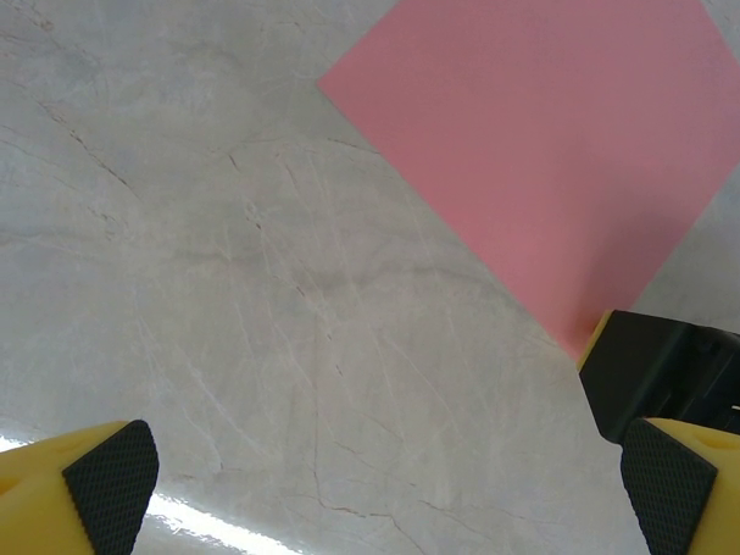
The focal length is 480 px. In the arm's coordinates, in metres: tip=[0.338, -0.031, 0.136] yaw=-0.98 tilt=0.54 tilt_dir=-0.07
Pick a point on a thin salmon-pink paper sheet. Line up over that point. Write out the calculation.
Thin salmon-pink paper sheet: at (567, 110)
Where the gripper would land: (287, 338)
Gap right in the image ≈ 0.139 m
Gap up in the image ≈ 0.107 m
Image right, in the arm's axes = (cos(yaw), sin(yaw)) = (cos(-0.98), sin(-0.98)) = (0.557, -0.830)
Image up, in the arm's axes = (-sin(yaw), cos(yaw)) = (0.830, 0.557)
Move = gap right * image right + gap up * image up = 0.139 * (0.557, -0.830) + 0.107 * (0.830, 0.557) = (0.166, -0.056) m
New position = tip + move = (0.338, -0.031) + (0.166, -0.056) = (0.504, -0.087) m
Length of the move = sqrt(0.166^2 + (-0.056)^2) = 0.175 m
Lined up already (within 0.02 m)? 0.175 >= 0.02, so no
